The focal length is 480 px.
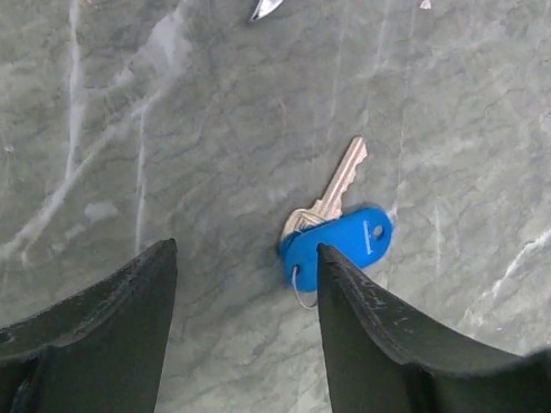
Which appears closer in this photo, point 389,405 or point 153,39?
point 389,405

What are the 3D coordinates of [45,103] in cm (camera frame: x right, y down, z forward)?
(-6.5, -2.9, 13.3)

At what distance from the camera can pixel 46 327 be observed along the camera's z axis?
0.081 meters

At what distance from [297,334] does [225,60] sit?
0.330 ft

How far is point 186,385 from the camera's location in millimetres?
163

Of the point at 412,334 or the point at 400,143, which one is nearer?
the point at 412,334

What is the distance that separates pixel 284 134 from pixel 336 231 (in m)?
0.039

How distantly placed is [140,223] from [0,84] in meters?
0.055

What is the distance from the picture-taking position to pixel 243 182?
0.162m

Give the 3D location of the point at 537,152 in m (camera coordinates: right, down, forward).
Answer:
(0.119, -0.025, 0.221)

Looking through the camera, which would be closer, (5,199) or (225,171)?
(5,199)

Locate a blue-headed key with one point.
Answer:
(338, 240)

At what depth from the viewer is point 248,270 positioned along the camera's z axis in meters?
0.168

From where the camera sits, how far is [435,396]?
48 mm

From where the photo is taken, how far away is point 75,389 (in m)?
0.069

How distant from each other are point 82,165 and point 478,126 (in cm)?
15.7

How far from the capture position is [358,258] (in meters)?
0.179

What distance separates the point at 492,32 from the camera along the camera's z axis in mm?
200
